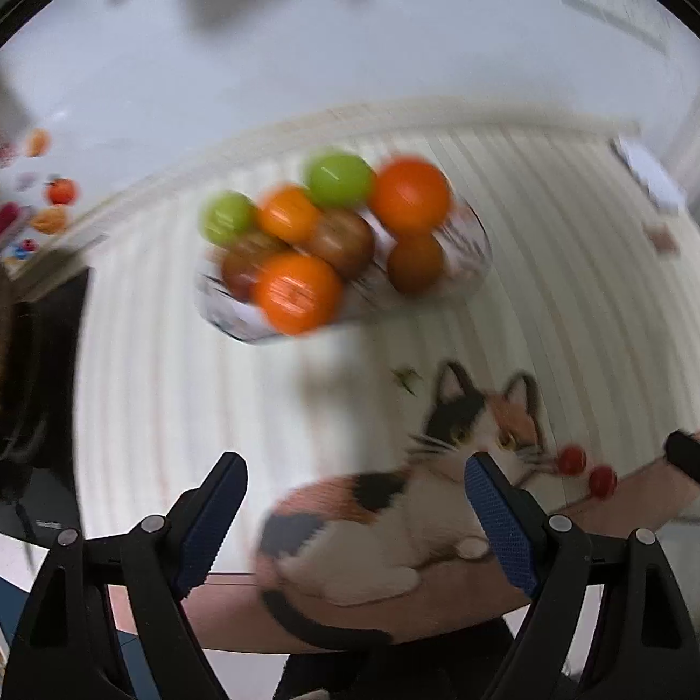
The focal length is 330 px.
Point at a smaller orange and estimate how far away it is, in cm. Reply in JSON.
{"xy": [299, 290], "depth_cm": 23.1}
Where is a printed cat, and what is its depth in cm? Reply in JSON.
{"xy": [352, 540], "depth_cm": 23.9}
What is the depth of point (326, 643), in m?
0.211
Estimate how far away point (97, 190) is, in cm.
32.8
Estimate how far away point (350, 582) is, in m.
0.228
